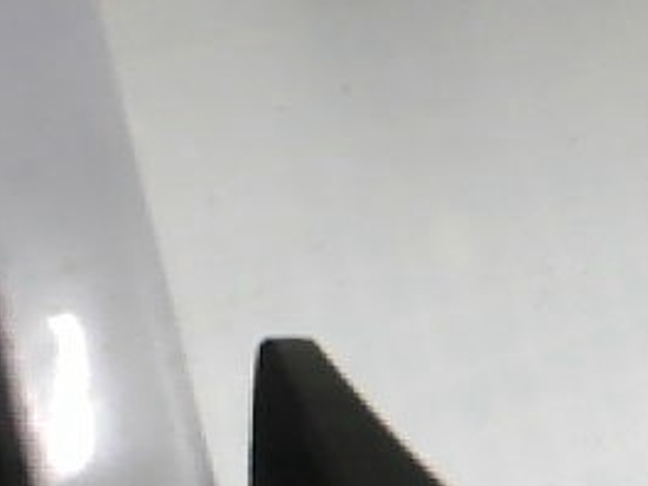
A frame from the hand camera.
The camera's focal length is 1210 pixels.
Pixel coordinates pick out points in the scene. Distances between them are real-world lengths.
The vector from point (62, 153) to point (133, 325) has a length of 15 mm.
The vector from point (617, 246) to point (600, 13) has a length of 72 mm.
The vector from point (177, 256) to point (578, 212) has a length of 131 mm.
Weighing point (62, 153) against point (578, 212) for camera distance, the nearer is point (62, 153).
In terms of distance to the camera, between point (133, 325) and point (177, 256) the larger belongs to point (177, 256).
